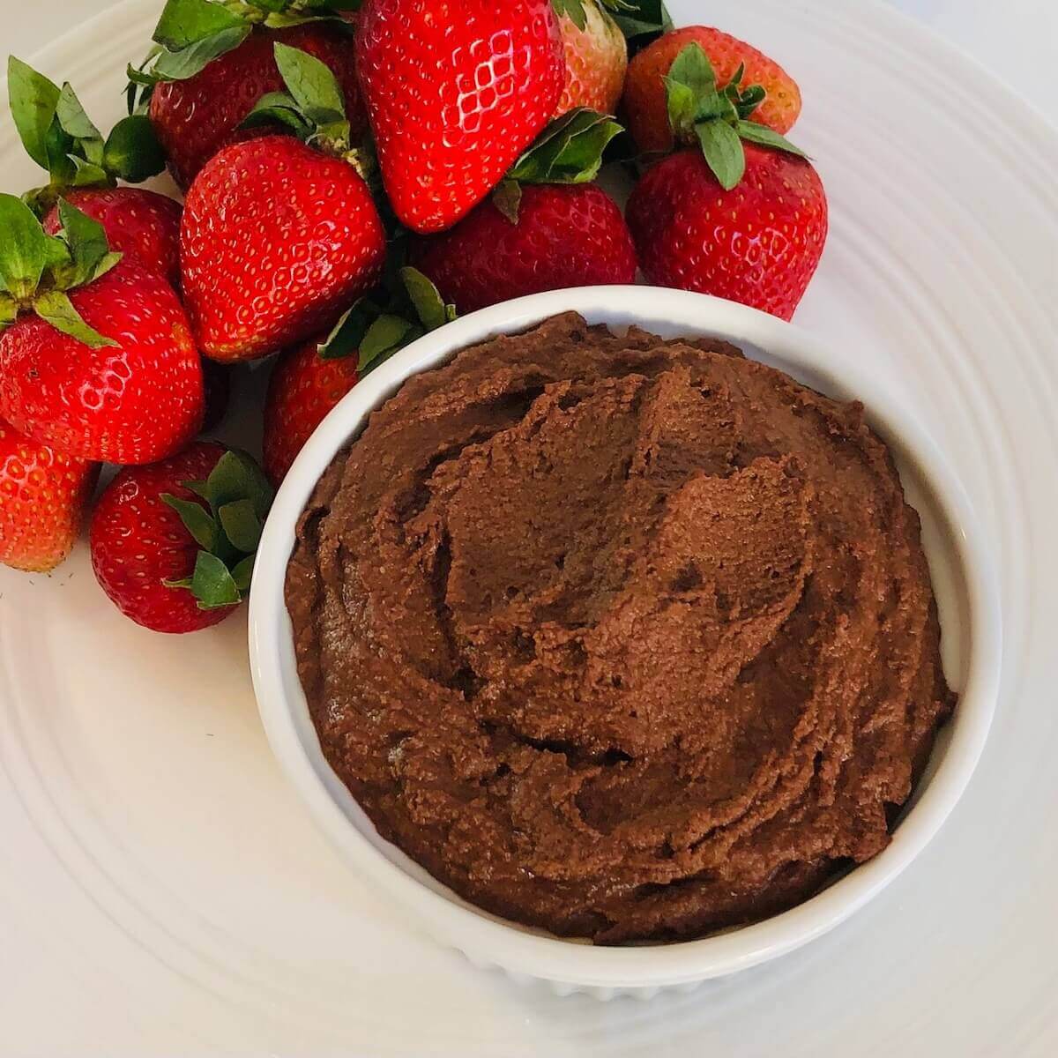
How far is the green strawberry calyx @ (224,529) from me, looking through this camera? 10.7 in
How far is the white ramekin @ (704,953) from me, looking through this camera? 9.1 in
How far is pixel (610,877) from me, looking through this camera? 9.2 in
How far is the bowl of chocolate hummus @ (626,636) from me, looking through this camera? 9.3 in
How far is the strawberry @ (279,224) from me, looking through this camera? 10.4 in
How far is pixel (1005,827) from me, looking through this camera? 10.7 in
